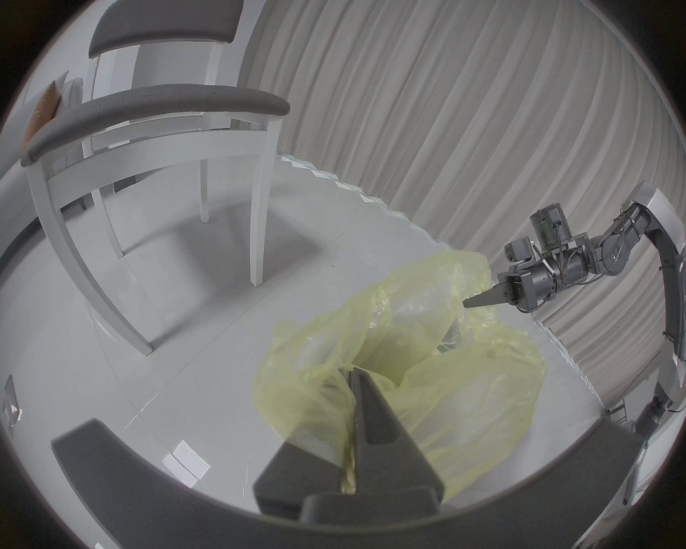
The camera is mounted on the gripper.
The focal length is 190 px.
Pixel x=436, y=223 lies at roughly 117.2 cm from the camera.
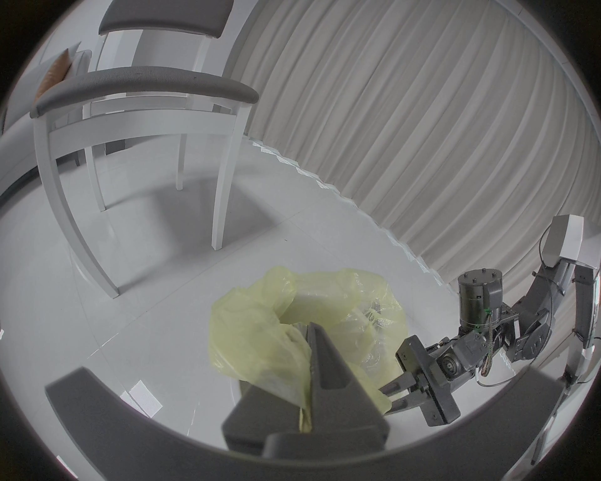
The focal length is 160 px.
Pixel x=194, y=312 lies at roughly 33.9 cm from the camera.
